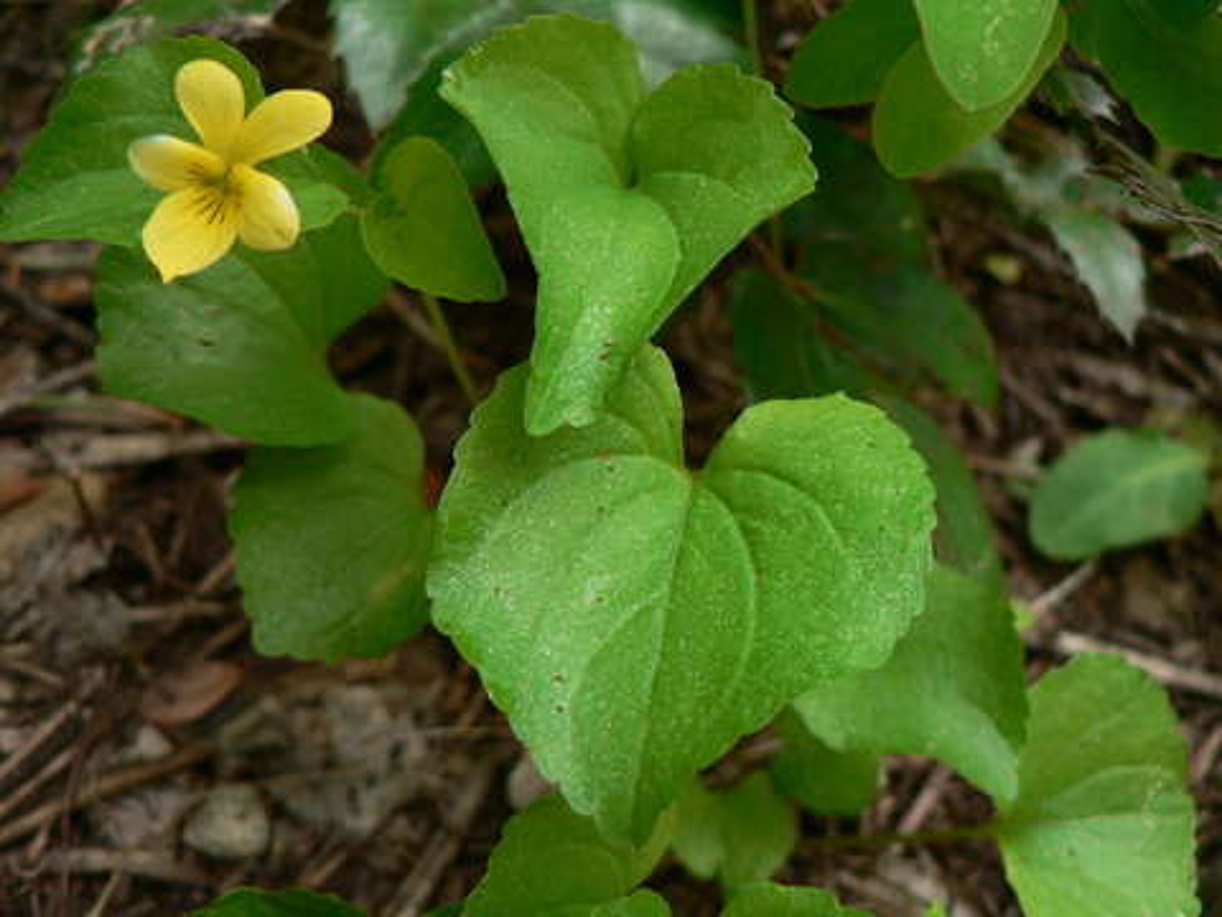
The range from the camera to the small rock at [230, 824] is 9.3 in.
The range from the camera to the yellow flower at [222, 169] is 7.4 in.
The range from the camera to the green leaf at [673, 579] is 7.6 in.
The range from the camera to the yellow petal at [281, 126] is 7.3 in.
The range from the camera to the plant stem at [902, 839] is 9.7 in.
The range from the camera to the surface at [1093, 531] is 11.1 in.
